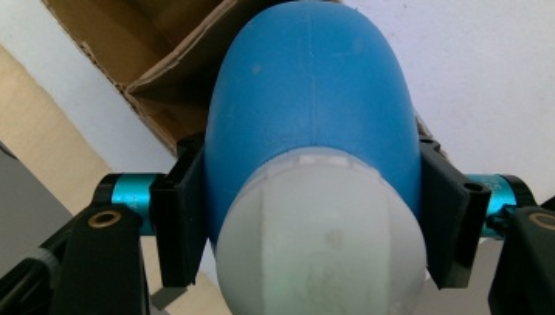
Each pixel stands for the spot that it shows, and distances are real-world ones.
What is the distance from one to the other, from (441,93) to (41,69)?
0.374 metres

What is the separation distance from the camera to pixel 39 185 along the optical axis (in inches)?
41.43

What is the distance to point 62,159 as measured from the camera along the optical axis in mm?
344

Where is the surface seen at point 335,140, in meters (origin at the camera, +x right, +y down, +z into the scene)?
(0.014, -0.004, 0.080)

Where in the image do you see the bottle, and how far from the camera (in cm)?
(310, 101), 8.3 cm

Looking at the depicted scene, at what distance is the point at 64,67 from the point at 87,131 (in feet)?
0.205

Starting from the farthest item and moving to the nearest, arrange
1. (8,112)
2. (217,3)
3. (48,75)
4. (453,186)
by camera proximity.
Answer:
(8,112) → (48,75) → (217,3) → (453,186)

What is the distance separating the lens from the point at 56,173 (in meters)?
0.348

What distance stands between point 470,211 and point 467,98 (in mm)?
273

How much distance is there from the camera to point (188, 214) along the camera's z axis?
3.23 inches

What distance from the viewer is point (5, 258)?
111.1cm

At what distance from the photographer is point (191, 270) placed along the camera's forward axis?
86mm

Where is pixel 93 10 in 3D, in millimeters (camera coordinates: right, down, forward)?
(-100, -80, 179)

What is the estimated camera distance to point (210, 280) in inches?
14.16

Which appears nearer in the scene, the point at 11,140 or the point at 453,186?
the point at 453,186

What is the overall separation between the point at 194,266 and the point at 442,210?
0.212 ft

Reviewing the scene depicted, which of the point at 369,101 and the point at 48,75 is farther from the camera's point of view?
the point at 48,75

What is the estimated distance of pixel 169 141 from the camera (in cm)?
15.2
